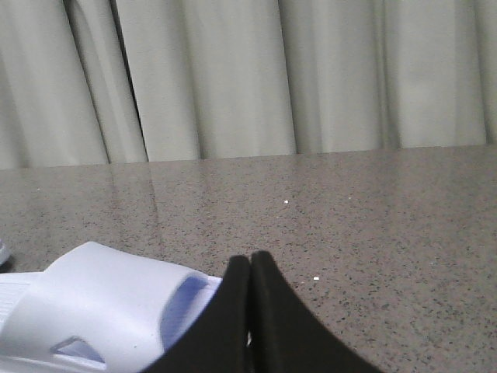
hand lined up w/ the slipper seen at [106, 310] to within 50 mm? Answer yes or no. no
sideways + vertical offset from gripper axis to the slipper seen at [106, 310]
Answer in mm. left 78 mm, then down 69 mm
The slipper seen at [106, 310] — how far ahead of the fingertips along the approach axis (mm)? 72 mm
